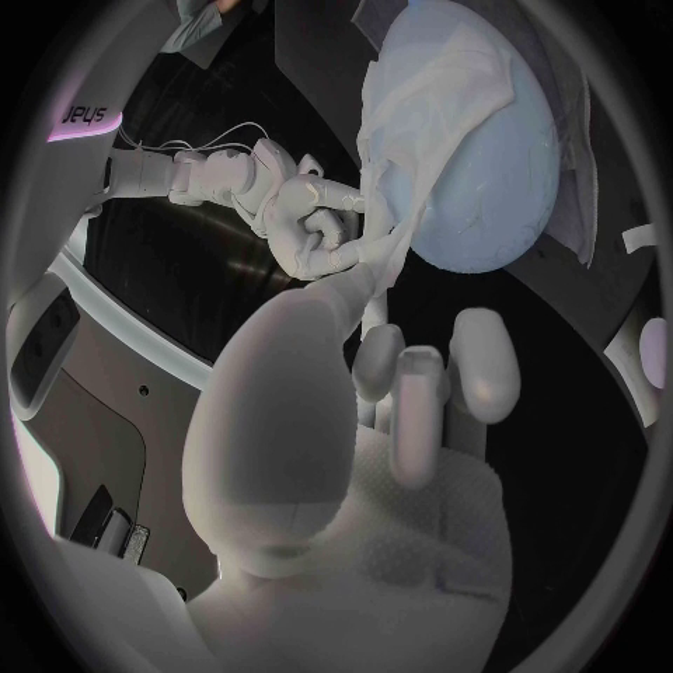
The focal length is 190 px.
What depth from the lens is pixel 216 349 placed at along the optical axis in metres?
1.277

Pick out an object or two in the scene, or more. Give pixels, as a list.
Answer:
- white sheet mask (428,105)
- pale blue balloon (484,170)
- towel (576,198)
